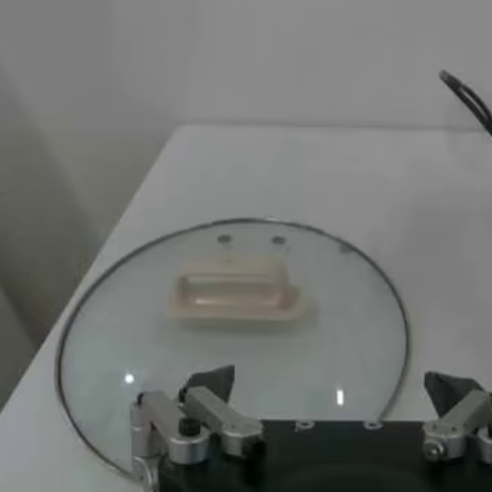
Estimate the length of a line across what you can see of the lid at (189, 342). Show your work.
True size ≈ 27.8 cm
Edges: (56, 371), (398, 299)
Size in pixels = sqrt((398 - 56)^2 + (371 - 299)^2) = 349 px
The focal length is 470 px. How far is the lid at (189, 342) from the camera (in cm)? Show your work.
Depth = focal length * true size / size in pixels = 470 * 27.8 / 349 = 37.4 cm
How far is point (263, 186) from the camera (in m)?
0.54
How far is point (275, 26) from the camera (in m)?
0.58
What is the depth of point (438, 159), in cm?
59.0
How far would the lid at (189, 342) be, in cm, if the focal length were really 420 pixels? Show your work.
Depth = focal length * true size / size in pixels = 420 * 27.8 / 349 = 33.5 cm
